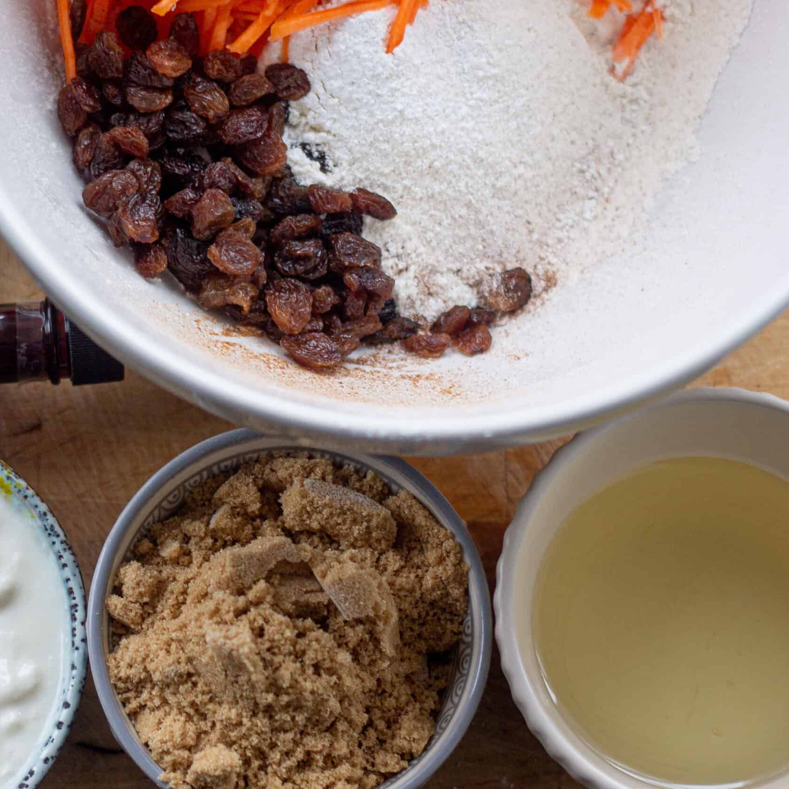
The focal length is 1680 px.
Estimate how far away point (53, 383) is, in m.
0.478
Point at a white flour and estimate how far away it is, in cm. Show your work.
Position in the image: (511, 117)
Edges: (302, 179), (747, 20)
Size in pixels = √((747 − 302)² + (179 − 20)²) = 473 px
Real size ≈ 12.2 cm
Distance = focal length × real size ÷ size in pixels = 1680 × 12.2 ÷ 473 = 43.3 cm
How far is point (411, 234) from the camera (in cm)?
43.4
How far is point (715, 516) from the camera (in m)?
0.463
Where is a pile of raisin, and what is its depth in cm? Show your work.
Position in the image: (238, 198)
Edges: (71, 20), (476, 353)
Size in pixels = √((476 − 71)² + (353 − 20)²) = 524 px
Real size ≈ 13.3 cm
Distance = focal length × real size ÷ size in pixels = 1680 × 13.3 ÷ 524 = 42.6 cm
